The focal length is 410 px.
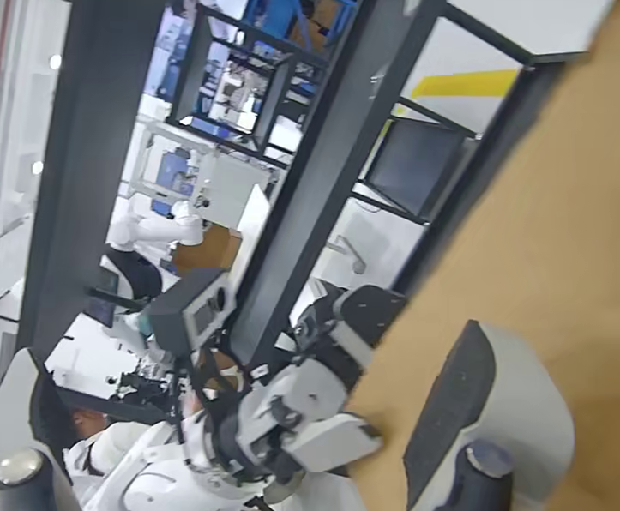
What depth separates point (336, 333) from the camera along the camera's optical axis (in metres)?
0.28

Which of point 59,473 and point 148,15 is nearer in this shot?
point 59,473

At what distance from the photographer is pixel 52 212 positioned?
1.459ft

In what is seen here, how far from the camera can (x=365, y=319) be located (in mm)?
279

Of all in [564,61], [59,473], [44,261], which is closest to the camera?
[59,473]

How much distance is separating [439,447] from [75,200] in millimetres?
537

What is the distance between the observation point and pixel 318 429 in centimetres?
19.8

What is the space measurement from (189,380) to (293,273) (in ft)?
0.98

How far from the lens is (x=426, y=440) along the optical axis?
91 millimetres

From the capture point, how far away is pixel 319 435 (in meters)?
0.19

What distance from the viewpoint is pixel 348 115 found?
593 millimetres

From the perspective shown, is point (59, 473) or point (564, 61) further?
point (564, 61)

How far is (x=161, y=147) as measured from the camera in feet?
9.94

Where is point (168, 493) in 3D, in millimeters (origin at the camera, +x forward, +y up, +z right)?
(299, -190, -112)

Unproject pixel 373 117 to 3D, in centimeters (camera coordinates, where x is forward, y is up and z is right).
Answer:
(49.6, 15.2, 6.9)

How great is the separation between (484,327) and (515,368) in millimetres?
13

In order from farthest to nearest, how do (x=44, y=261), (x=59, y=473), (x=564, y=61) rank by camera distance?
(x=564, y=61) > (x=44, y=261) > (x=59, y=473)

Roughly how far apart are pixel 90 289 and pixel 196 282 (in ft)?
1.81

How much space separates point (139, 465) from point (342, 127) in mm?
489

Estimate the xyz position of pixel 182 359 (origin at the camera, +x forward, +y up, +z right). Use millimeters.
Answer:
(256, -69, -83)

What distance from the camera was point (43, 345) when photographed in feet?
1.73
